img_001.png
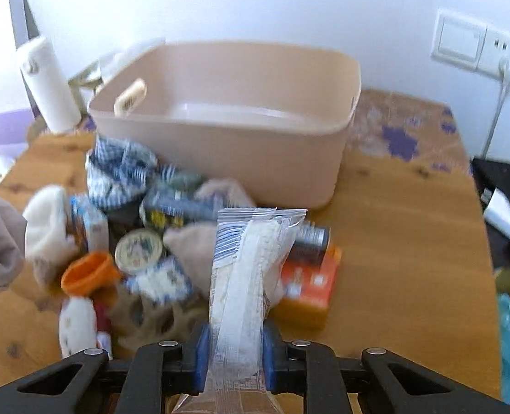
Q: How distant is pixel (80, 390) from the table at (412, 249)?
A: roughly 12.1 in
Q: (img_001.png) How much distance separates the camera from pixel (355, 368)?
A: roughly 3.1 in
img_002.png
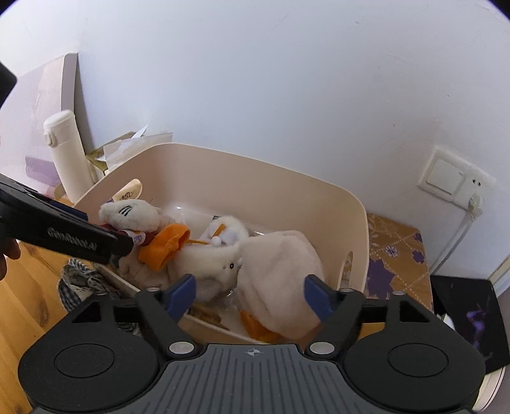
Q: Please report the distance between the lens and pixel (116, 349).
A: roughly 1.7 in
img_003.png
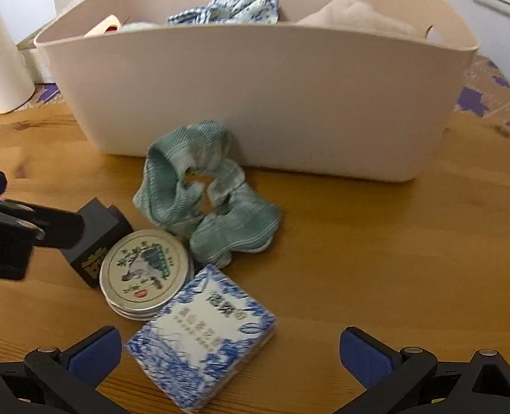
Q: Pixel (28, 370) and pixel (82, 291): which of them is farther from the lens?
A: pixel (82, 291)
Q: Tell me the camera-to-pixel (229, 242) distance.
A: roughly 6.3 in
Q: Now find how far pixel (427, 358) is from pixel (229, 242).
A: roughly 4.7 in
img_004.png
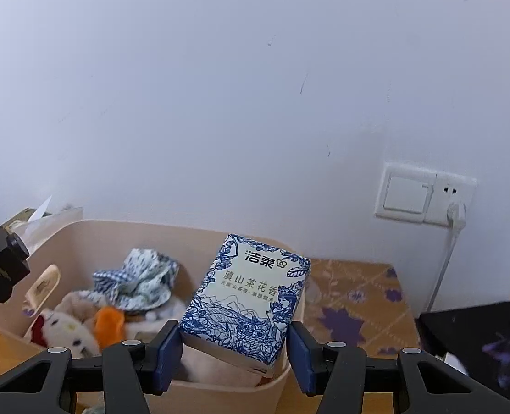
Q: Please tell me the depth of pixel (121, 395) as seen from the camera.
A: roughly 2.2 in
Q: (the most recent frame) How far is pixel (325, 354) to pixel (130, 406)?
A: roughly 2.7 in
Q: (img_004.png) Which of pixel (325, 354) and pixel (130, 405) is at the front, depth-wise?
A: pixel (130, 405)
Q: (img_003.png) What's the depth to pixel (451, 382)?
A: roughly 2.5 in
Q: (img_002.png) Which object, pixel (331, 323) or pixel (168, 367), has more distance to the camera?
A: pixel (331, 323)
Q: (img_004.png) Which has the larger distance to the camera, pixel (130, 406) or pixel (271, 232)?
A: pixel (271, 232)
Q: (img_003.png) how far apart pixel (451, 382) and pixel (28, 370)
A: roughly 5.5 in
